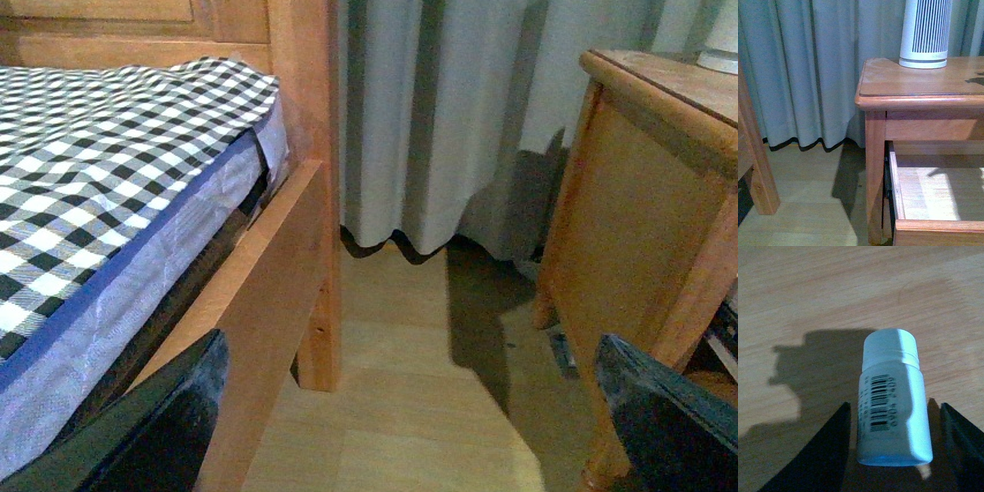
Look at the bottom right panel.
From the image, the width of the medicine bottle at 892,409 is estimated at 0.03 m.
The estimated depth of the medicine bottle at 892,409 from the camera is 0.08 m.
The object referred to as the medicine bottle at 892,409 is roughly 0.06 m long.
